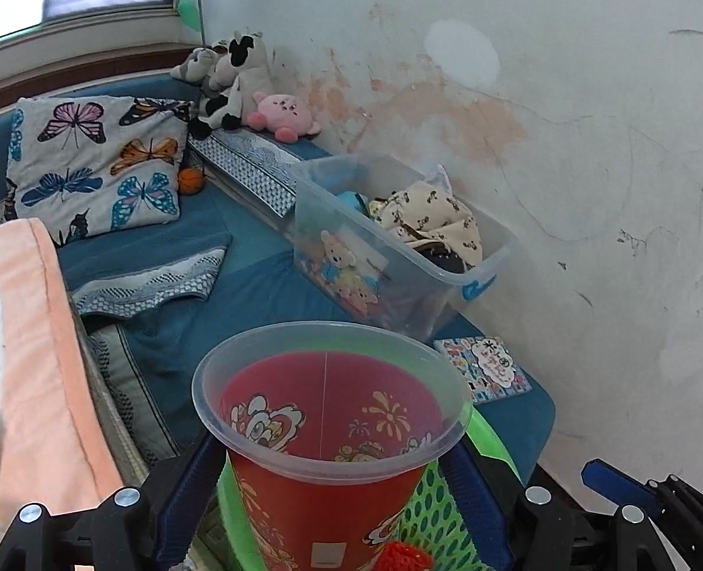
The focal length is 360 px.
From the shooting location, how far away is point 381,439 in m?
0.13

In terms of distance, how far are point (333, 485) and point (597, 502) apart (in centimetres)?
112.8

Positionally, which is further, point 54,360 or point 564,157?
point 564,157

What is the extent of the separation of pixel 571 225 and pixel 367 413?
715mm

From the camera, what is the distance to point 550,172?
25.64 inches

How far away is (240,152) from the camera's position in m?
0.99

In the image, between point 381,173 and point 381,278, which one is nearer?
point 381,278

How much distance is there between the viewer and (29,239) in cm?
32.2

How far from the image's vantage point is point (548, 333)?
2.487ft

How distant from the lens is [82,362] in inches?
9.50

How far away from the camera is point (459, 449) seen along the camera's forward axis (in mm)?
93

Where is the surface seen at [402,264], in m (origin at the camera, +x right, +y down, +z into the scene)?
(0.088, -0.037, 0.627)

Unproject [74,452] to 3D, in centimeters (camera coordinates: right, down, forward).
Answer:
(-19.9, 11.3, 18.1)

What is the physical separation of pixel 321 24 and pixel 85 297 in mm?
980

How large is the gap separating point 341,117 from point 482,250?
1.869 feet

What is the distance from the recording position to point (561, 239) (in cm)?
68.1

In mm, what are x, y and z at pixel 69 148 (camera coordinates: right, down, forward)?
(-781, -426, 742)

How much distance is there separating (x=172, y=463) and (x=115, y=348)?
2.074 feet

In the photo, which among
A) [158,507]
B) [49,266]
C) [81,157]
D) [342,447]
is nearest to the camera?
[158,507]

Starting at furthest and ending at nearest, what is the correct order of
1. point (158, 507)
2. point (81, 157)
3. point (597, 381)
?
point (81, 157)
point (597, 381)
point (158, 507)

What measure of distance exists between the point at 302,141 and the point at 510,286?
0.72 meters

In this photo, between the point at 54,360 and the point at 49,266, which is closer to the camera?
the point at 54,360

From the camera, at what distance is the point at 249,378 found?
125 mm
